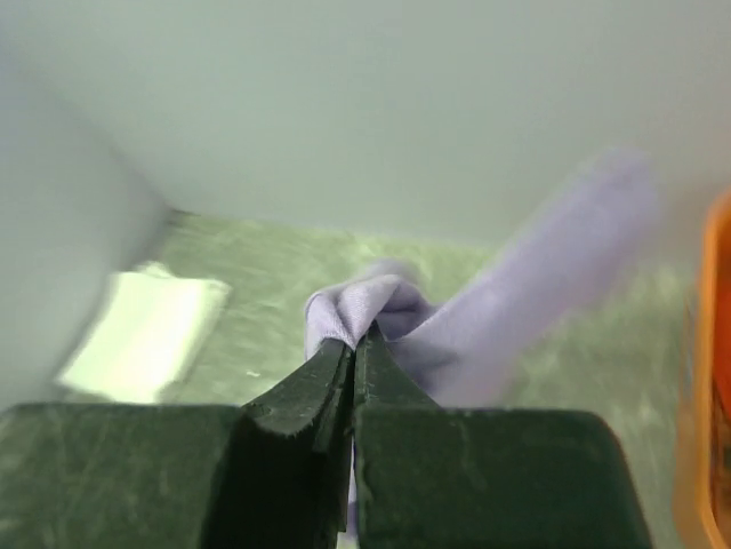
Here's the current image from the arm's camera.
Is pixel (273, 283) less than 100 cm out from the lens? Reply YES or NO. YES.
